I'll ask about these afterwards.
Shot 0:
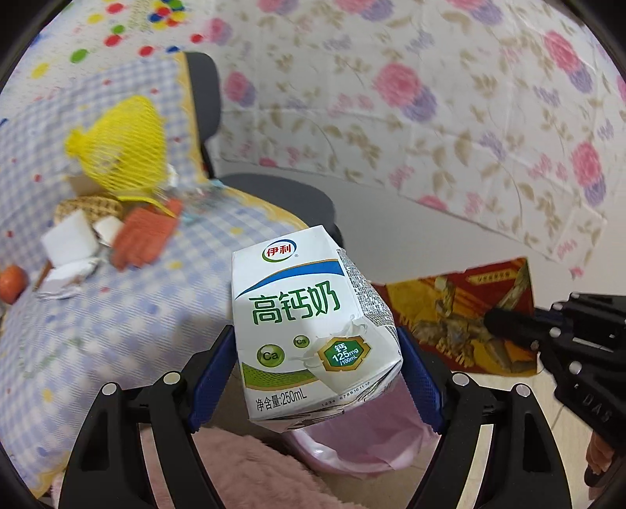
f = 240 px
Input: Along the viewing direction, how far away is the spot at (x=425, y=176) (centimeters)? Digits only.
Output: 49.4
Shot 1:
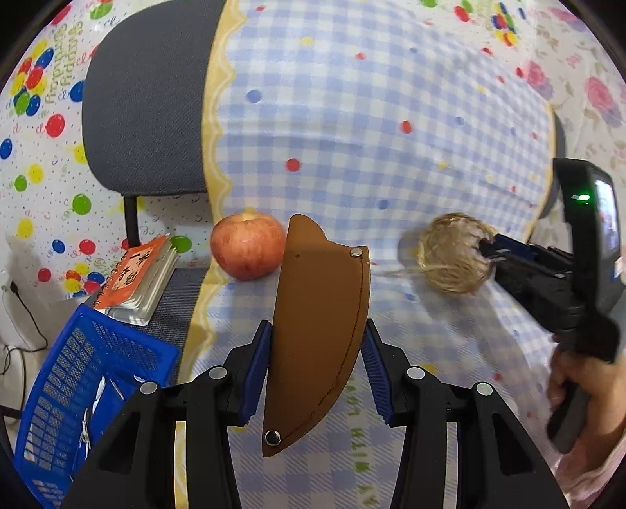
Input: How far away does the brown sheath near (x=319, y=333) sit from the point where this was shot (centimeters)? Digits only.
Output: 11.0
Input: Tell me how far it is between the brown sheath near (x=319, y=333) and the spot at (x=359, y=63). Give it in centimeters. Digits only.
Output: 24.6
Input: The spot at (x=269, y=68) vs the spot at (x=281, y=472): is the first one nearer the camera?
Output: no
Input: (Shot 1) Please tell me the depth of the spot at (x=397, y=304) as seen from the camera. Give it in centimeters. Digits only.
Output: 23.4
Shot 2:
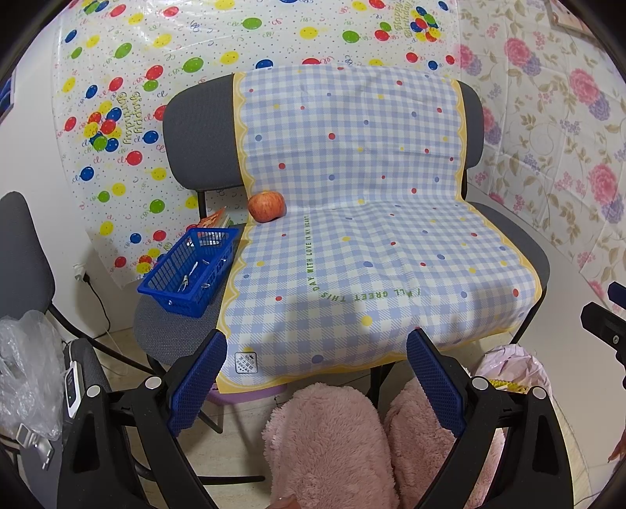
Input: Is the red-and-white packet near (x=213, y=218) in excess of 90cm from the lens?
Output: no
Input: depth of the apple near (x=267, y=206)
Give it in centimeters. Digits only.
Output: 49.5
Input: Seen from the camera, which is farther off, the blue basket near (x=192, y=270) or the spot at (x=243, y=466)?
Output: spot at (x=243, y=466)
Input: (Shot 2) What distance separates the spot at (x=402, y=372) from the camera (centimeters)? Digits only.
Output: 69.2
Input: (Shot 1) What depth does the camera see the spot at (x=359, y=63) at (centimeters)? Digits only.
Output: 17.5
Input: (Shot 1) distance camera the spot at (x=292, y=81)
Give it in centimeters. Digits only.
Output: 18.1
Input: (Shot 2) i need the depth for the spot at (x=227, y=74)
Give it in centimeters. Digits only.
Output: 42.9
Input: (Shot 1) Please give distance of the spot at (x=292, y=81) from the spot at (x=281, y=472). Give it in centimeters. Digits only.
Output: 32.1
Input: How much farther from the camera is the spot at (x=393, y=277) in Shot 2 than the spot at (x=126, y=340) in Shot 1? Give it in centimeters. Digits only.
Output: 21.9
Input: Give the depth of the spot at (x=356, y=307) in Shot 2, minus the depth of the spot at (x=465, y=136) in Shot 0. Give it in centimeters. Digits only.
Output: -8.0
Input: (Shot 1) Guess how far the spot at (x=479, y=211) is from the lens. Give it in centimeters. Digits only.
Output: 30.9
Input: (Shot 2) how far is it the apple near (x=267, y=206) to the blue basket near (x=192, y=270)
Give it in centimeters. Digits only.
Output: 20.6
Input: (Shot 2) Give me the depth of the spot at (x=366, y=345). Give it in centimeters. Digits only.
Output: 29.6
